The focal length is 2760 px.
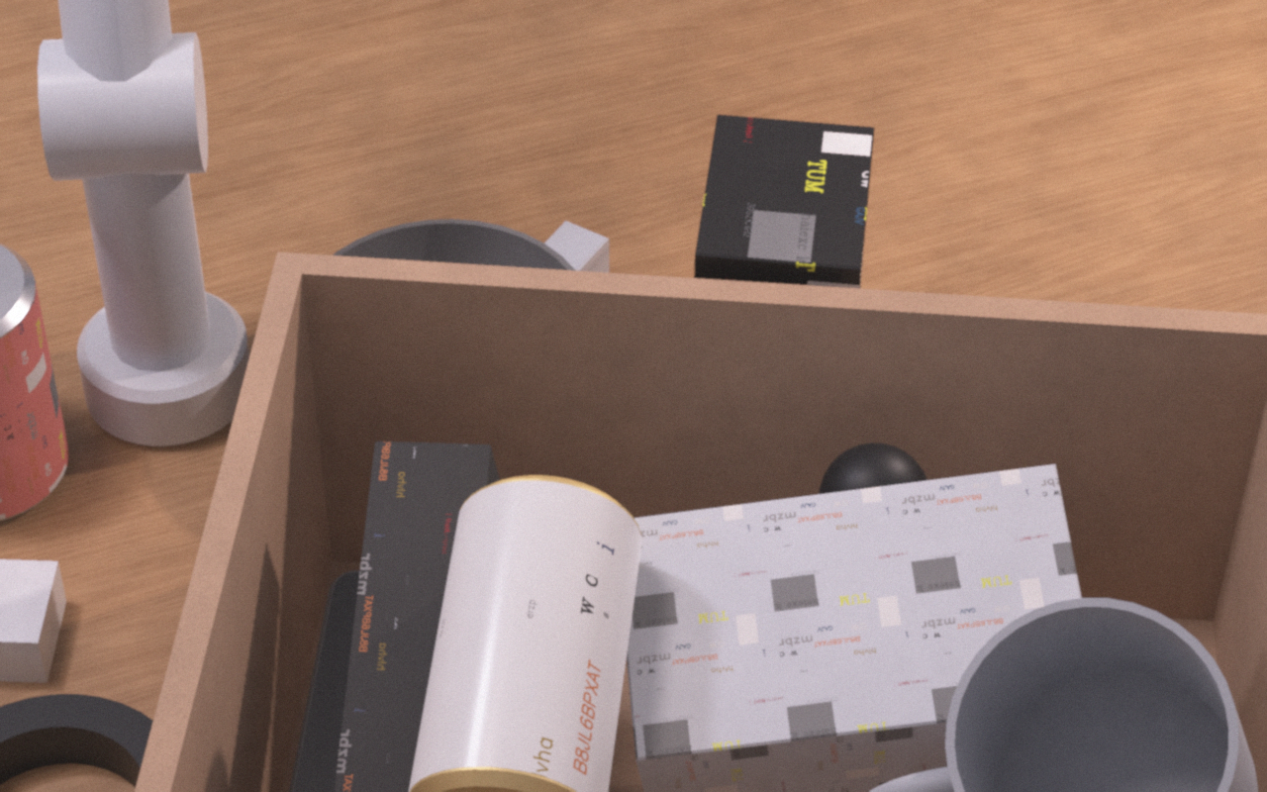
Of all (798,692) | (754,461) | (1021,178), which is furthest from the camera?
(1021,178)

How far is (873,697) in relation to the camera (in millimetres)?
962

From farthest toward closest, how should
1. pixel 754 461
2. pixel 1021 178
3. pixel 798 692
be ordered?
pixel 1021 178 > pixel 754 461 > pixel 798 692

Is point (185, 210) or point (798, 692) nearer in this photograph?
point (798, 692)

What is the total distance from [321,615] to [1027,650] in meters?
0.371

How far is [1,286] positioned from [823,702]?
1.347 feet

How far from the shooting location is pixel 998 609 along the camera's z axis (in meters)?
0.975

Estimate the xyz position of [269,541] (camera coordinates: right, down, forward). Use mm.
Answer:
(-137, 55, 1041)

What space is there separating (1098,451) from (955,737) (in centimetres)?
25.6

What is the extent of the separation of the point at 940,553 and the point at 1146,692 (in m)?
0.092

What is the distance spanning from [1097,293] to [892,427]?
0.826 ft

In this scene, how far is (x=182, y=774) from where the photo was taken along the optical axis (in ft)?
2.994

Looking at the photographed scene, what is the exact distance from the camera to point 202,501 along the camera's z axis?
1218mm

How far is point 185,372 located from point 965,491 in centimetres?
39.3

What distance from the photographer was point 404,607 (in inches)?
39.51

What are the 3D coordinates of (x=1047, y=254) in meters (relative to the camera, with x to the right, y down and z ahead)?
(0.201, -0.068, 1.337)

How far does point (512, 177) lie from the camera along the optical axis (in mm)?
1375

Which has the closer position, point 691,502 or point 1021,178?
point 691,502

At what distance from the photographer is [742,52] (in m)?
1.447

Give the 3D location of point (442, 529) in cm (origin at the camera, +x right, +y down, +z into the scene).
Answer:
(-7.0, 4.9, 101.6)

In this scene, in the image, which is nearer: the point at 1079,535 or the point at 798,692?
the point at 798,692

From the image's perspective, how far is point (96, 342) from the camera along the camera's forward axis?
48.77 inches

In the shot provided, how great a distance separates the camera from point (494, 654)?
3.021 feet
